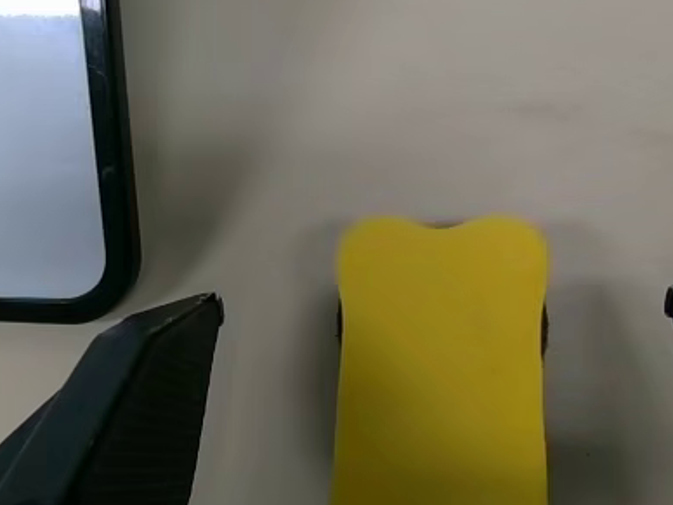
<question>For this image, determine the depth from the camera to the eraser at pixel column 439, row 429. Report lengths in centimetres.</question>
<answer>9.4 centimetres.</answer>
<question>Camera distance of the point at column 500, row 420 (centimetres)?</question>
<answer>9.4 centimetres.</answer>
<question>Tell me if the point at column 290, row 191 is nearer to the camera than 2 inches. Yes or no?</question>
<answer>No.</answer>
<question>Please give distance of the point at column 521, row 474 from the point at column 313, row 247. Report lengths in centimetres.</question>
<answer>5.5 centimetres.</answer>
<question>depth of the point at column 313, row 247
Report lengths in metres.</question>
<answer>0.126 metres.</answer>
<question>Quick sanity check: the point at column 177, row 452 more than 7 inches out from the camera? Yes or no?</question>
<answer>No.</answer>
